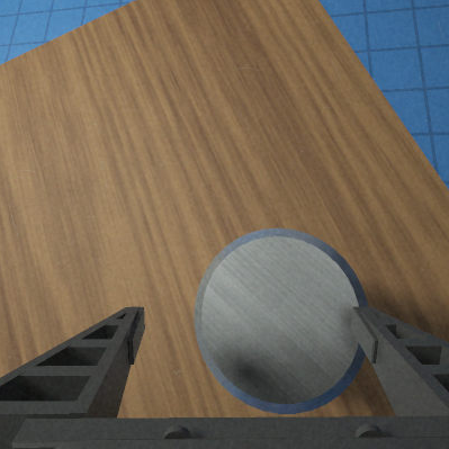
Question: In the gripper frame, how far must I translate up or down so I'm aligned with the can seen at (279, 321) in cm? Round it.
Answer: down: 1 cm

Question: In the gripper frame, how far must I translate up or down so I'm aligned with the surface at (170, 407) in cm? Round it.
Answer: down: 13 cm

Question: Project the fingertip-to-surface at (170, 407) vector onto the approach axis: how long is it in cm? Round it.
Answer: 10 cm

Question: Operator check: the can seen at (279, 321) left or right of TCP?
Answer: right

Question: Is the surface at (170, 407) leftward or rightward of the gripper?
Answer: left

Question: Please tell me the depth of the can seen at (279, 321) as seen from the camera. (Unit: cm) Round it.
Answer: 14 cm

